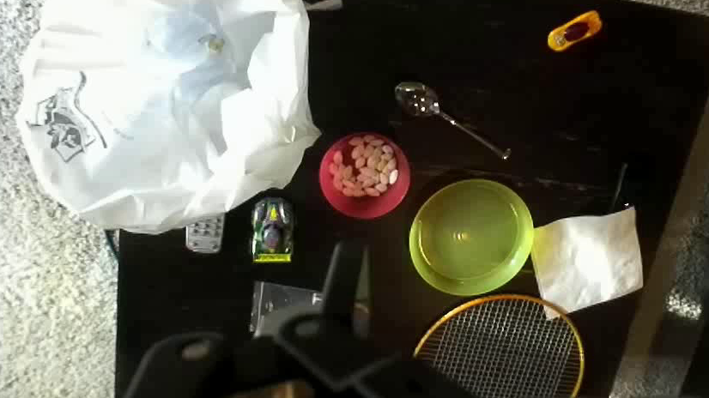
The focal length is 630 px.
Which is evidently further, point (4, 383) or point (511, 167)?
point (4, 383)

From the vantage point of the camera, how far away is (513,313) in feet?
3.172

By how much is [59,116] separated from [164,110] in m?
0.088

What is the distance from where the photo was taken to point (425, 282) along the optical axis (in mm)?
950

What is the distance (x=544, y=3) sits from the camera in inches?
32.10

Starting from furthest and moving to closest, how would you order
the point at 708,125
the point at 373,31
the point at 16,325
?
the point at 16,325
the point at 708,125
the point at 373,31

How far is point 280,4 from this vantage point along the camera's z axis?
1.787 feet

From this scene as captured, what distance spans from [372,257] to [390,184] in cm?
11.9

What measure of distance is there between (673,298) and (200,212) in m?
1.244

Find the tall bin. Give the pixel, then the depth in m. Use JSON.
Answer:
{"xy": [166, 69], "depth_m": 0.593}

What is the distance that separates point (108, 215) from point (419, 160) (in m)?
0.435

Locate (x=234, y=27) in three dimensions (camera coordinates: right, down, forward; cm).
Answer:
(-10.9, -15.8, 59.3)

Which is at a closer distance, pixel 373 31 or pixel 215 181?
pixel 215 181

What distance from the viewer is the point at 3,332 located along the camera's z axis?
4.826ft

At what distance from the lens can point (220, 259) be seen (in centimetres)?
92.7

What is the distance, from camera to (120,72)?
59.4 cm

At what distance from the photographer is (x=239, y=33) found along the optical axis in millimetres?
594

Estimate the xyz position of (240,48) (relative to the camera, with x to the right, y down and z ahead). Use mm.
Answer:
(-104, -140, 595)
